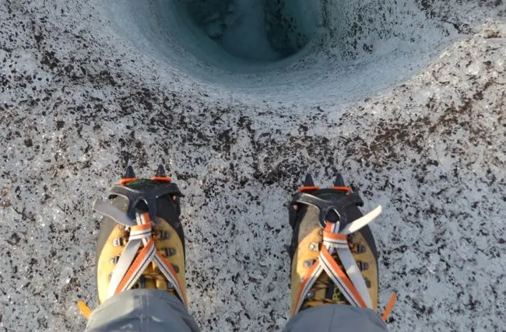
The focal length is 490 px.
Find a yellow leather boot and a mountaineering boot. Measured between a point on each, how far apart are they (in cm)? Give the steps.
Yellow leather boot: pixel (140, 238), depth ≈ 63.2 cm
Mountaineering boot: pixel (332, 249), depth ≈ 64.7 cm
Difference in the image plane ≈ 25.1 cm
Depth difference = 64.7 − 63.2 = 1.5 cm
Total distance = √(difference in the image plane² + depth difference²) = √(25.1² + 1.5²) = 25.1 cm
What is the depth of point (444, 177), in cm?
70.9
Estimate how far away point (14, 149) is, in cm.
71.8
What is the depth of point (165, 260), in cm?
63.9
